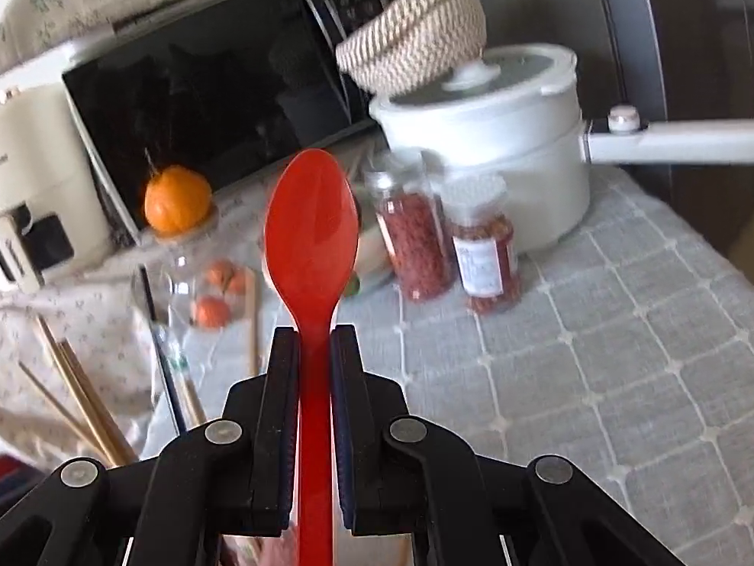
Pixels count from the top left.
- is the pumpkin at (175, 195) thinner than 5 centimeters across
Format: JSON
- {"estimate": false}
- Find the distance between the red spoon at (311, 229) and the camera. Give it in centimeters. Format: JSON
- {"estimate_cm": 13.2}
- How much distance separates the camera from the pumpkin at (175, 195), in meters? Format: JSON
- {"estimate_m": 0.497}
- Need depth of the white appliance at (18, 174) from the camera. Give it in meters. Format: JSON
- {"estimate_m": 0.566}
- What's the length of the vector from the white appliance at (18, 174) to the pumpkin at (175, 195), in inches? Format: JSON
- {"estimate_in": 10.9}
